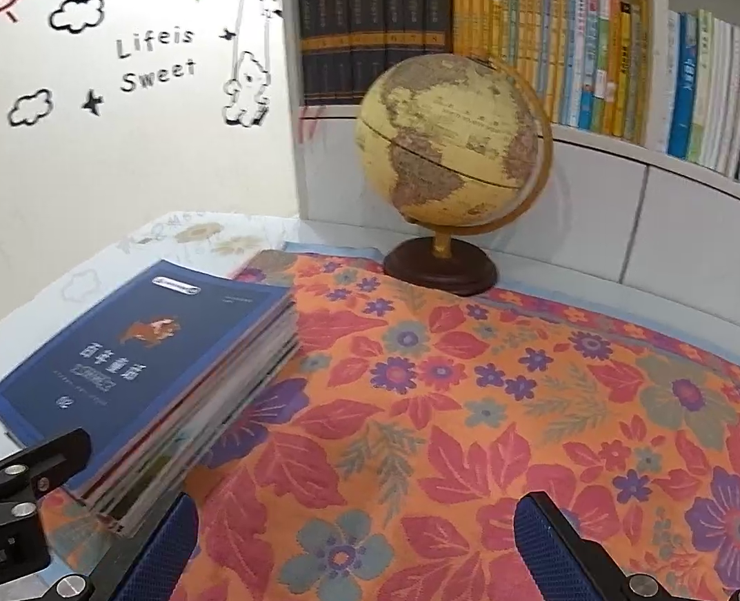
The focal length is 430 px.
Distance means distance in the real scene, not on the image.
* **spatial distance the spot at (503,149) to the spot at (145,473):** 38.3 centimeters
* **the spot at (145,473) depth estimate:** 21.4 centimeters
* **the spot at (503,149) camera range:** 36.2 centimeters
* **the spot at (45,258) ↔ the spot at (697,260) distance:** 176.1 centimeters
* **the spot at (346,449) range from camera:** 27.5 centimeters
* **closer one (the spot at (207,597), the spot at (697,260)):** The spot at (207,597)
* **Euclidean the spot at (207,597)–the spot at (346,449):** 13.5 centimeters
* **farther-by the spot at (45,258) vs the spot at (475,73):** 84.7 centimeters
